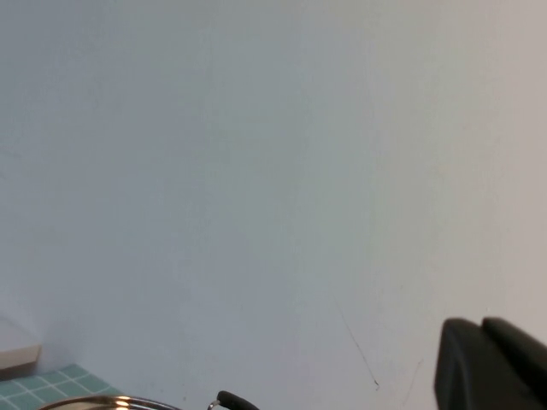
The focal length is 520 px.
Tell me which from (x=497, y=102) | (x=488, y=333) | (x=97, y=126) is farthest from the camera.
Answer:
(x=97, y=126)

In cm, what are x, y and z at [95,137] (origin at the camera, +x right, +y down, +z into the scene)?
(-27.6, -12.4, 81.4)

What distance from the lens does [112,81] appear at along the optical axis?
0.796 metres

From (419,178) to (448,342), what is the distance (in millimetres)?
530

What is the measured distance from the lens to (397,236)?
2.082 feet

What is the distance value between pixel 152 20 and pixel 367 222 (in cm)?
42.9

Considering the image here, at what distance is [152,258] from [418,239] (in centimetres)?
39.1

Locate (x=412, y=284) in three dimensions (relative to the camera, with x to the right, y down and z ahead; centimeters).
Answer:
(17.0, 8.3, 63.1)

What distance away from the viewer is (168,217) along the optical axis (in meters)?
0.768

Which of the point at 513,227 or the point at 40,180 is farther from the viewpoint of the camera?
the point at 40,180

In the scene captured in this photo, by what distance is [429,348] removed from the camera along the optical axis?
2.055ft

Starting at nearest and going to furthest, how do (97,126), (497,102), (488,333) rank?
1. (488,333)
2. (497,102)
3. (97,126)

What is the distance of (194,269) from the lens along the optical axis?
755 mm

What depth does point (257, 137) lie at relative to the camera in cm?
70.3

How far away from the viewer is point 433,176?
612 millimetres

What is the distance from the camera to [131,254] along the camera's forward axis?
0.798m

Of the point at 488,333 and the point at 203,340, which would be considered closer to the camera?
the point at 488,333

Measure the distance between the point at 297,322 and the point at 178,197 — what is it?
0.249m

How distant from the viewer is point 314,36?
0.665m

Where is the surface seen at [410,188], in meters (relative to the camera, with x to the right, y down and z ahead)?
(0.166, -0.034, 0.624)

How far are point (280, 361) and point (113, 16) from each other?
1.855ft

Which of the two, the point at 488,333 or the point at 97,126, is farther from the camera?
the point at 97,126

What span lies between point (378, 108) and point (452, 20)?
0.408 ft
